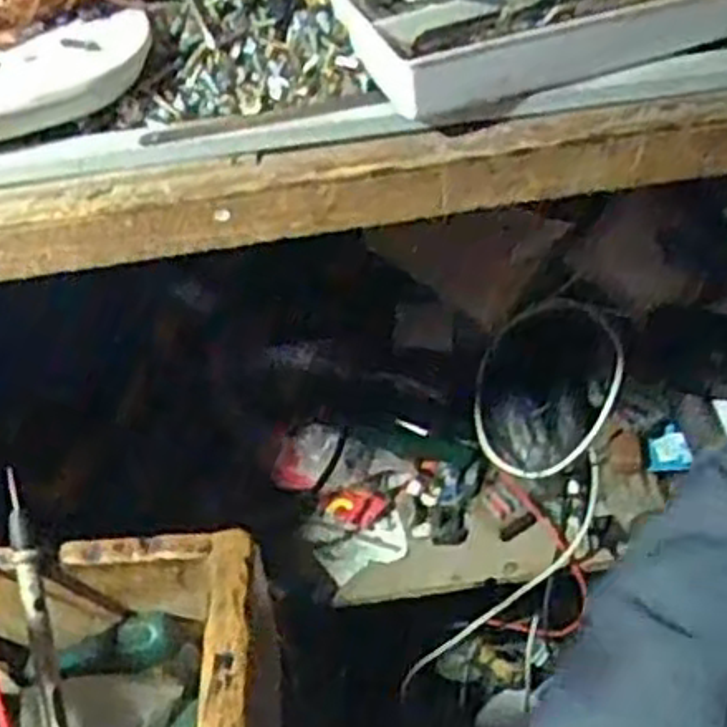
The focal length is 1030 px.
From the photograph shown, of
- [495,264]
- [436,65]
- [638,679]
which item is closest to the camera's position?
[638,679]

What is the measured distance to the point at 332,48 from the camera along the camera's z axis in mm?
474

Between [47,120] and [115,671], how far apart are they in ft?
0.810

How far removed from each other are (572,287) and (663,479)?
155 millimetres

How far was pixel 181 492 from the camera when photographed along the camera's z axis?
839 millimetres

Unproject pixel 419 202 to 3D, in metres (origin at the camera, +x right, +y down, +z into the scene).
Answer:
(0.025, -0.070, 0.457)

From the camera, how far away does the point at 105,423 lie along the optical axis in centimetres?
81.5

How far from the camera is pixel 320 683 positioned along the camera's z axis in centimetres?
91.2

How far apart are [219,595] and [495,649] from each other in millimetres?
545

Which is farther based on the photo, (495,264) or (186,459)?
(186,459)

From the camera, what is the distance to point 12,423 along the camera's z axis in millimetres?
801

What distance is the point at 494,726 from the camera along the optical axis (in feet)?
3.006

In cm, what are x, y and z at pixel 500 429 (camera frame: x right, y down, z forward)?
(10.5, 5.1, 77.8)

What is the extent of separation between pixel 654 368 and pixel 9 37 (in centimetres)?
51.3

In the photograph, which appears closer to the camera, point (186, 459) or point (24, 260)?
point (24, 260)

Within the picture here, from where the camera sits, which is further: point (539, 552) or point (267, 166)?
point (539, 552)

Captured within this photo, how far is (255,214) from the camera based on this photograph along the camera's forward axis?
0.458 meters

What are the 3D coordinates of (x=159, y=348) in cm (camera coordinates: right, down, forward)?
(-15.7, -1.0, 79.9)

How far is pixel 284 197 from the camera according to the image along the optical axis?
1.488 ft

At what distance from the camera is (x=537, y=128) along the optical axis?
45.2cm

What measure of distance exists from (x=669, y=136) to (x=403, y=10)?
0.425 feet

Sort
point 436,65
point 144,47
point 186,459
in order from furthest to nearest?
point 186,459, point 144,47, point 436,65

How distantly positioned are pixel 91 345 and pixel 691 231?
1.464 ft
